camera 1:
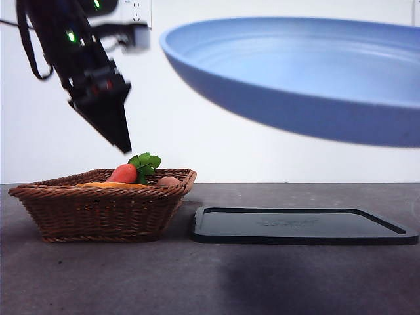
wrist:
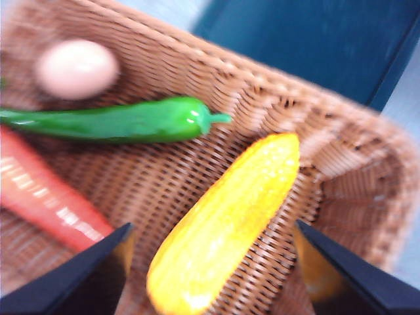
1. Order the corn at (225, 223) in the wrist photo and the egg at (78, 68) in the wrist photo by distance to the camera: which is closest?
the corn
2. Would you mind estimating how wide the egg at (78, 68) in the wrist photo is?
approx. 4.4 cm
